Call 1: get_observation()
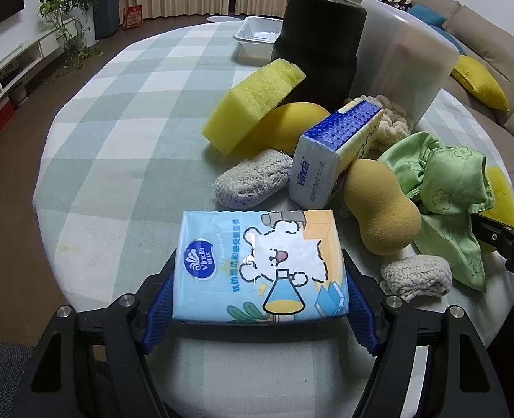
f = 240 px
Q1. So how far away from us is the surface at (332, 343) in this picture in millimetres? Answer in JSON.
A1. {"value_mm": 104}

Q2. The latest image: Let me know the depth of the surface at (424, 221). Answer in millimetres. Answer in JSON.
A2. {"value_mm": 123}

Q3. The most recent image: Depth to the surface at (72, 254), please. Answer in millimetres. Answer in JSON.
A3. {"value_mm": 113}

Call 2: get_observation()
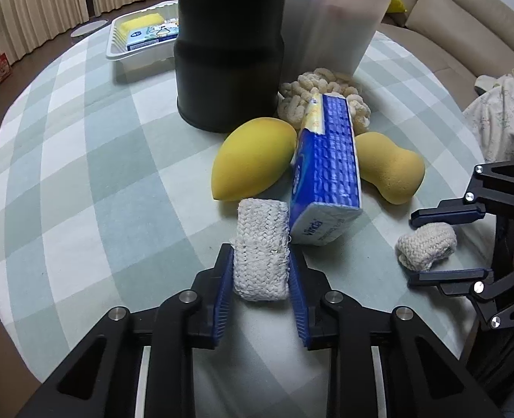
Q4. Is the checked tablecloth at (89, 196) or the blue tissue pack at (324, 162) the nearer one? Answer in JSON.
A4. {"value": "blue tissue pack"}

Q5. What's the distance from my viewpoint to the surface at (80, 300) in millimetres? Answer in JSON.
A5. {"value_mm": 104}

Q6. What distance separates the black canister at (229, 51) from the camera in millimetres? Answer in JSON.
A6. {"value_mm": 114}

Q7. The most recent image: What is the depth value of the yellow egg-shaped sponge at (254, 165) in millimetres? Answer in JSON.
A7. {"value_mm": 118}

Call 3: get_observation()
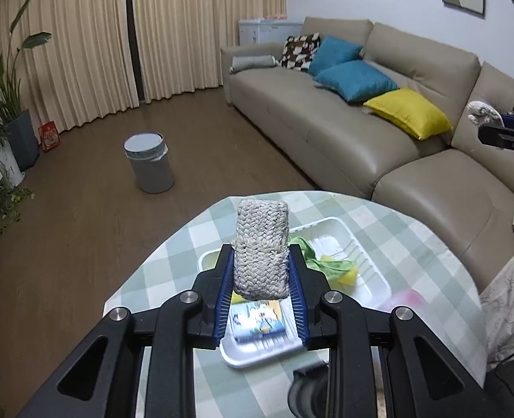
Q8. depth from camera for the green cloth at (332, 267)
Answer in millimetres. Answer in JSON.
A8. {"value_mm": 322}

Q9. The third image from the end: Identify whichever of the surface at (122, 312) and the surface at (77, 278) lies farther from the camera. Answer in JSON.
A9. {"value": "surface at (77, 278)"}

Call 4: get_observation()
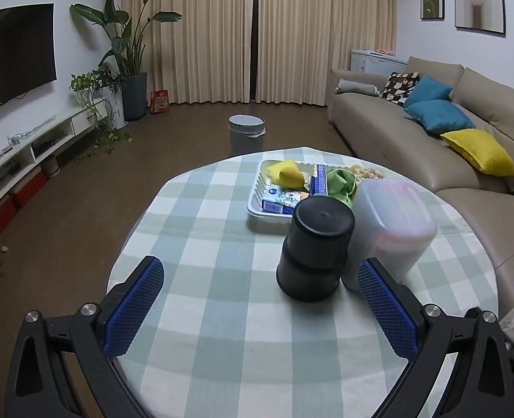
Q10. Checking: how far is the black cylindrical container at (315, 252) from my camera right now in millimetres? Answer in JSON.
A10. {"value_mm": 230}

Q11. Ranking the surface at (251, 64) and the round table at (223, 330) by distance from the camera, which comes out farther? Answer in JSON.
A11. {"value": "surface at (251, 64)"}

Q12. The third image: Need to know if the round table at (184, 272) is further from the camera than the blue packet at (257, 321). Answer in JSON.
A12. {"value": true}

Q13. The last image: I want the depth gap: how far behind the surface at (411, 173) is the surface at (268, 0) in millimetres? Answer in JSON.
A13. {"value_mm": 1062}

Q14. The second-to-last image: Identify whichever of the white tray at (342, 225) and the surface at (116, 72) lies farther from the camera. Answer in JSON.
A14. {"value": "surface at (116, 72)"}

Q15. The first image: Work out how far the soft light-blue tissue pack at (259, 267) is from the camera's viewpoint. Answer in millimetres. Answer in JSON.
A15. {"value_mm": 94}

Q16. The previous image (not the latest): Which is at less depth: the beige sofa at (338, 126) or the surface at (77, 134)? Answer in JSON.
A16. {"value": "beige sofa at (338, 126)"}

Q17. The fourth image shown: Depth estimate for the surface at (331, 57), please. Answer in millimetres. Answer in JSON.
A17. {"value_mm": 2305}

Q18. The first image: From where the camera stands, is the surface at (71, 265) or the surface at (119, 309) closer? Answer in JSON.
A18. {"value": "surface at (119, 309)"}

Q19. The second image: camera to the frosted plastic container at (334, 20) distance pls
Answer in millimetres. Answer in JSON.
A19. {"value_mm": 120}

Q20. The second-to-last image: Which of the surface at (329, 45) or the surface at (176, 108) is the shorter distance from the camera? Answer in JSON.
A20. {"value": "surface at (329, 45)"}

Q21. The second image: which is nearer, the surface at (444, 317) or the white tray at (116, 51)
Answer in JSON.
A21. {"value": "surface at (444, 317)"}

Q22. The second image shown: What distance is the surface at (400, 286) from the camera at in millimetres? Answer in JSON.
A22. {"value_mm": 125}

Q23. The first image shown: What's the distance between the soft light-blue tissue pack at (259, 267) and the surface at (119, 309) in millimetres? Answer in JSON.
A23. {"value_mm": 58}

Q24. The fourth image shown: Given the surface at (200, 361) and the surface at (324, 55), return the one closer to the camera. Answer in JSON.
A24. {"value": "surface at (200, 361)"}

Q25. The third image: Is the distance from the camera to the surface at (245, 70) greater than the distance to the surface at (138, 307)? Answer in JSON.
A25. {"value": true}

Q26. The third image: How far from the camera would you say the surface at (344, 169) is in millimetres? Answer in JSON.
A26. {"value_mm": 896}

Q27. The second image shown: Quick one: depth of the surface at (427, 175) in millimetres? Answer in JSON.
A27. {"value_mm": 169}

